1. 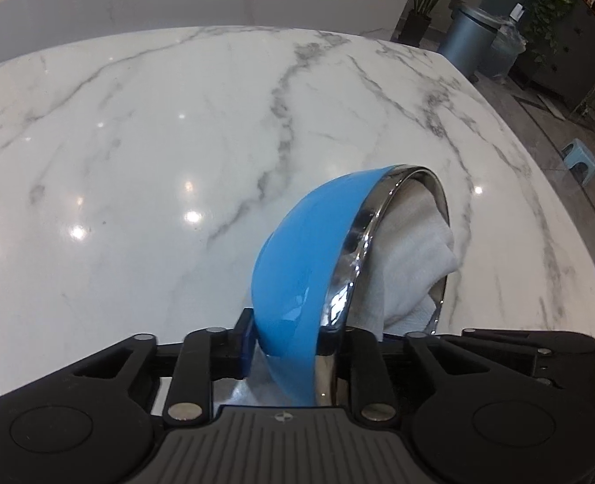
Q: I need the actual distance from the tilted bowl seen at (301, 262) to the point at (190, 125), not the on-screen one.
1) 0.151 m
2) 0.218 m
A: 2) 0.218 m
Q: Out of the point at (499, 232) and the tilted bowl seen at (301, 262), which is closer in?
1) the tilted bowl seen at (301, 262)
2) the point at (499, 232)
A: 1) the tilted bowl seen at (301, 262)
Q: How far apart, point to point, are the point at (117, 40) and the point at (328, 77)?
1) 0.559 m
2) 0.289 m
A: 2) 0.289 m
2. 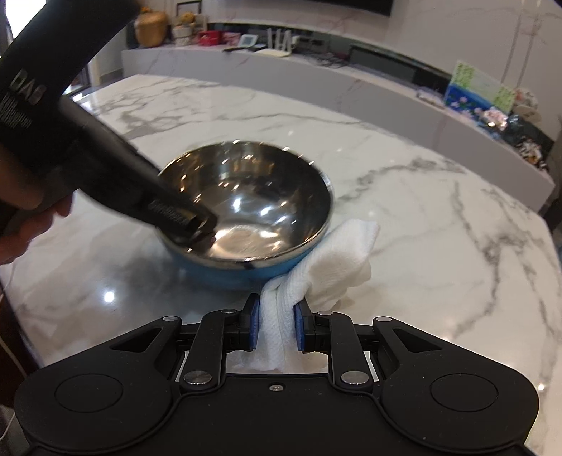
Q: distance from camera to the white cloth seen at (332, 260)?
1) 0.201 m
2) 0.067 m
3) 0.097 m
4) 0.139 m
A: 4) 0.139 m
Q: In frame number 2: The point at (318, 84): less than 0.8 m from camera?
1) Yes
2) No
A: 2) No
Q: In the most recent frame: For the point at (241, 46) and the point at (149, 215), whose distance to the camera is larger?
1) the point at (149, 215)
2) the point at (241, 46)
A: 2) the point at (241, 46)
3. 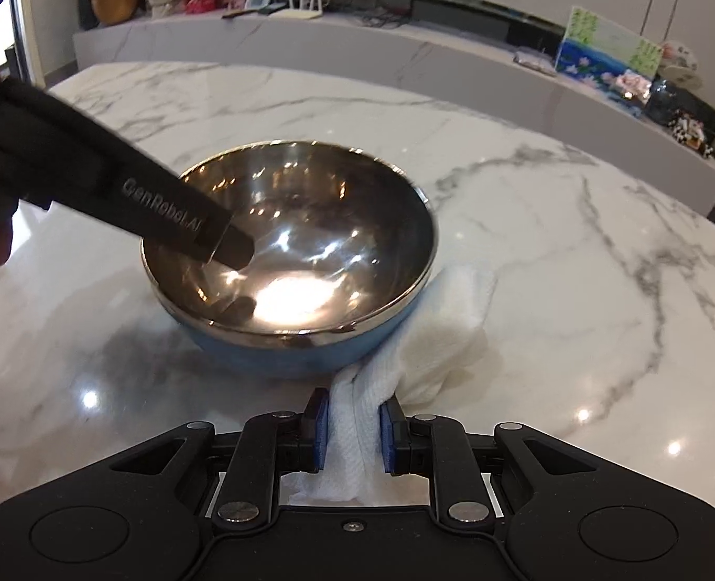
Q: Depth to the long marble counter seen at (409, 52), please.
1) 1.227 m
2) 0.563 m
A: 1) 1.227 m
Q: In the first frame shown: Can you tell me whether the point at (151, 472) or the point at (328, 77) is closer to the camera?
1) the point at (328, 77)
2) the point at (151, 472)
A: 2) the point at (151, 472)
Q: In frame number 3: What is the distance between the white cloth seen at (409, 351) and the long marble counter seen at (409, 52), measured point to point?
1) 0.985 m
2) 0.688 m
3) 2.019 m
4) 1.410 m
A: 4) 1.410 m
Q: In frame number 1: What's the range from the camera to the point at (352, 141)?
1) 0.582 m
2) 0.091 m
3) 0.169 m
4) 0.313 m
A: 4) 0.313 m
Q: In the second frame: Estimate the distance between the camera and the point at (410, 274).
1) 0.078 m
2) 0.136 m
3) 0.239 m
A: 3) 0.239 m
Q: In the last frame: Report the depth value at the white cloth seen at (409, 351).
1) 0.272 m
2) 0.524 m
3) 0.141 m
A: 3) 0.141 m
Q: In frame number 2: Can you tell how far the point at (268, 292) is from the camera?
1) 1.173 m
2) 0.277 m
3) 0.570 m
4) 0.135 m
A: 4) 0.135 m
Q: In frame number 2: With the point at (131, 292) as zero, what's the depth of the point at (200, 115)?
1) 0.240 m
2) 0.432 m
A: 1) 0.240 m
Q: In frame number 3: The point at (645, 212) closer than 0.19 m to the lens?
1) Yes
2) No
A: 2) No
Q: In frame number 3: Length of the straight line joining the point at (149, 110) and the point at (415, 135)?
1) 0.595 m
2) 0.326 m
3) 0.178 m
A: 2) 0.326 m
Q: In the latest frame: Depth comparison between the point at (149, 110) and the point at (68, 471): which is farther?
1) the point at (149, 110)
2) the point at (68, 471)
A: 1) the point at (149, 110)
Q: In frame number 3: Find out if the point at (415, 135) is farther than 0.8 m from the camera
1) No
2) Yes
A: 1) No
